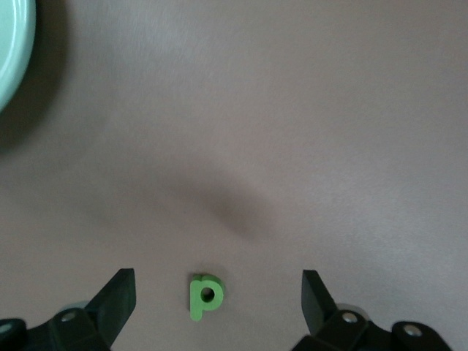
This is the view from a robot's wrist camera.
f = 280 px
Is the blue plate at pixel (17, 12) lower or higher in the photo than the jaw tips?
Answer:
higher
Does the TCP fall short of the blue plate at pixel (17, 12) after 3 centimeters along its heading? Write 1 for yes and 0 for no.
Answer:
0
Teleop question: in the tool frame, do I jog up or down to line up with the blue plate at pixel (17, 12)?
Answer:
up
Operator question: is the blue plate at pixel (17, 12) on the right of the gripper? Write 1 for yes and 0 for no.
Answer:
0
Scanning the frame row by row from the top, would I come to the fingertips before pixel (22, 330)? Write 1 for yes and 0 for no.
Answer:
1
